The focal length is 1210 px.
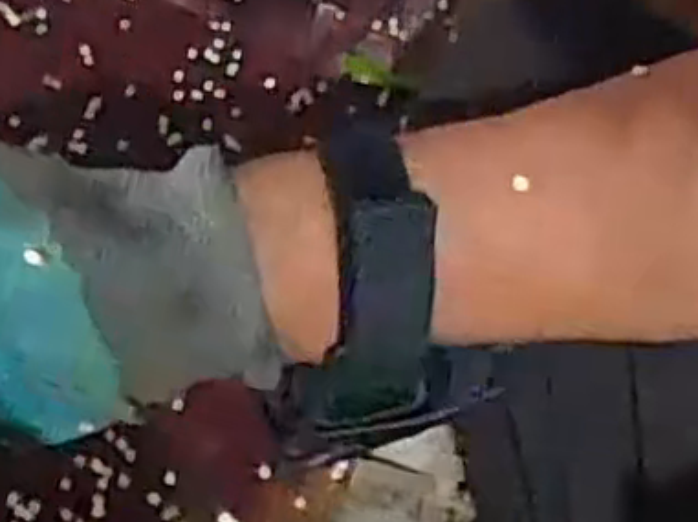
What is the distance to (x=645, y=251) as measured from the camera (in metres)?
0.316

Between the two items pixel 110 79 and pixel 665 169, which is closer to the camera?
pixel 665 169

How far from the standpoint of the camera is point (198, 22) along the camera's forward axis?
1.688 ft

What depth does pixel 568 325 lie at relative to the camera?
32.8 centimetres

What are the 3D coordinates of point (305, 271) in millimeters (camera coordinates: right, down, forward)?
(-11, 3, 295)

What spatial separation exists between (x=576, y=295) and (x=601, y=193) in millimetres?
29

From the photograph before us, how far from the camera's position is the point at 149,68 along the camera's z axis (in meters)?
0.497

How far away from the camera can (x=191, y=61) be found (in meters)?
0.502

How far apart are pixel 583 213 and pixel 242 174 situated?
0.087 metres

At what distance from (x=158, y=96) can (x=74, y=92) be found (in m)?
0.035

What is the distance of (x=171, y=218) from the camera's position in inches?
11.11

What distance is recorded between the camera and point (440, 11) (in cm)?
52.8

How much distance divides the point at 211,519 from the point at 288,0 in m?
0.230

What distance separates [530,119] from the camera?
0.316 m

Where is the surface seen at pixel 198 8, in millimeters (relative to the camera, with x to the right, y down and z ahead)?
(-66, -111, 519)

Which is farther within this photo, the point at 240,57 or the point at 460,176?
the point at 240,57

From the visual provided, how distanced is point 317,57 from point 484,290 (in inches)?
8.68

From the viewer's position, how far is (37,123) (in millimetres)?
485

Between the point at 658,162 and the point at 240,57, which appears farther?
the point at 240,57

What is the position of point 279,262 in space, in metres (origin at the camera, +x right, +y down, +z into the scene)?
(-0.017, 0.000, 0.291)

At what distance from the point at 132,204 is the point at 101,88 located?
0.739ft
